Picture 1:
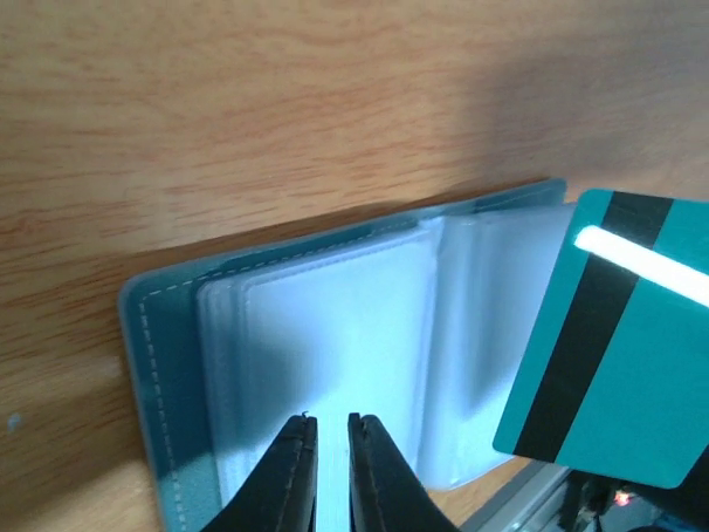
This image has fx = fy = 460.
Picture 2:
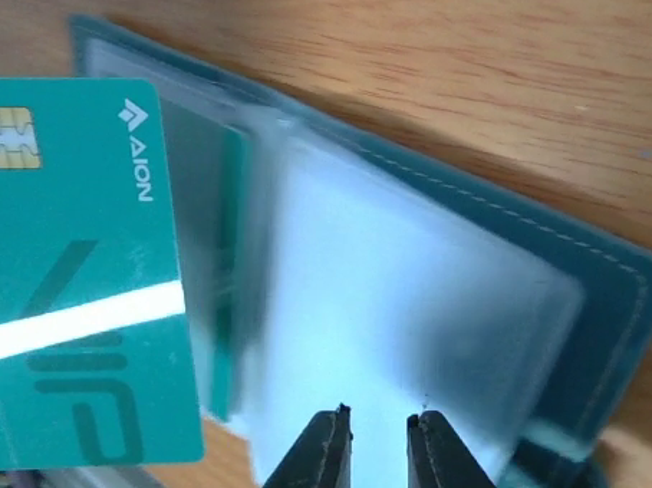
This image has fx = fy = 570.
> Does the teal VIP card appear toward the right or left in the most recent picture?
Left
